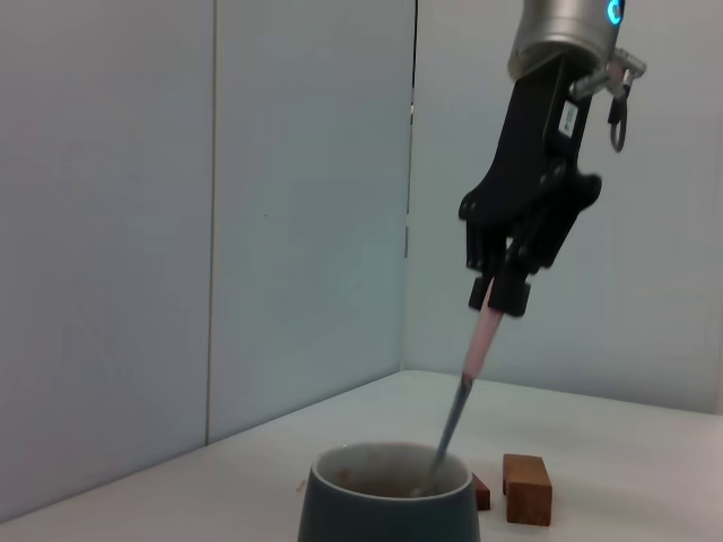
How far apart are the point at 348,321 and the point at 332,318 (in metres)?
0.038

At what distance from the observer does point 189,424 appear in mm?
616

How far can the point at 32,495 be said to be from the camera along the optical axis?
1.584 feet

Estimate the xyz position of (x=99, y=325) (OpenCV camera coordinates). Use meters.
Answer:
(-0.193, 0.039, 0.526)

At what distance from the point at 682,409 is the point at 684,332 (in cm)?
9.4

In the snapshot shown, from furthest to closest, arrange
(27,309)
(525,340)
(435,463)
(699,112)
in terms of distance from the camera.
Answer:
1. (525,340)
2. (699,112)
3. (27,309)
4. (435,463)

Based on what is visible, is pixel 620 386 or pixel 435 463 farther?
pixel 620 386

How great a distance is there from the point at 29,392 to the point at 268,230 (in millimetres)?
291

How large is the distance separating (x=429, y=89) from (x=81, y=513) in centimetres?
70.4

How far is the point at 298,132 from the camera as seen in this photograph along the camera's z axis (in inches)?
29.04

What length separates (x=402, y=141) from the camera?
3.132 ft

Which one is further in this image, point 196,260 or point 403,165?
point 403,165

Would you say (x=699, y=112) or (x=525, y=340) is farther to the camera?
(x=525, y=340)

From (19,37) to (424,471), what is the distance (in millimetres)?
375

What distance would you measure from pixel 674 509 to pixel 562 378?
390 mm

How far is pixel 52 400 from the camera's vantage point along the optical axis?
19.41 inches

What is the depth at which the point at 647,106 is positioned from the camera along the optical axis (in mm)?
852

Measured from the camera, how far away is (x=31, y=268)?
1.552 ft

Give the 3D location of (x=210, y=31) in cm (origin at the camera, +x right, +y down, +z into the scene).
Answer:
(-12.6, -21.4, 61.1)

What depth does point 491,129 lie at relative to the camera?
3.054 ft

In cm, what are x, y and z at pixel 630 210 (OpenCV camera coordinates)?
(34.6, -7.9, 86.6)

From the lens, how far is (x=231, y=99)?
2.103ft

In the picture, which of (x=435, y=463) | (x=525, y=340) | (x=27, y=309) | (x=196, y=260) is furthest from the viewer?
(x=525, y=340)
